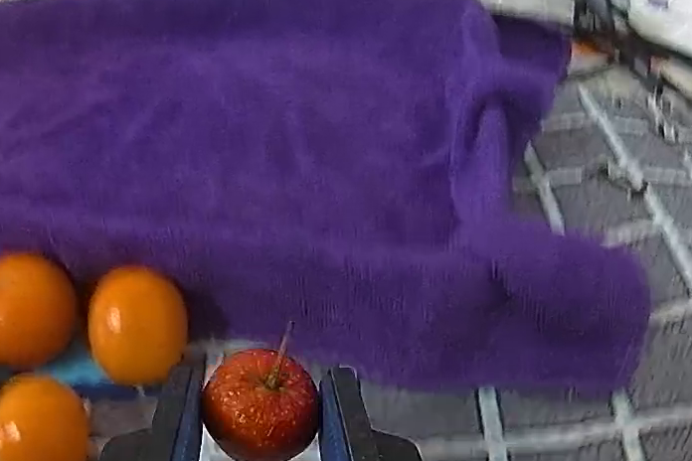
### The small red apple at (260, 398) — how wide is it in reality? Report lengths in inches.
0.9 in.

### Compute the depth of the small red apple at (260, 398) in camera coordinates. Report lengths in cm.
11.1 cm.

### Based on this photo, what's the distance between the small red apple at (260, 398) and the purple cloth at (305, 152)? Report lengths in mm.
164 mm.

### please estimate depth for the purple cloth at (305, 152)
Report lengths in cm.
26.0 cm.

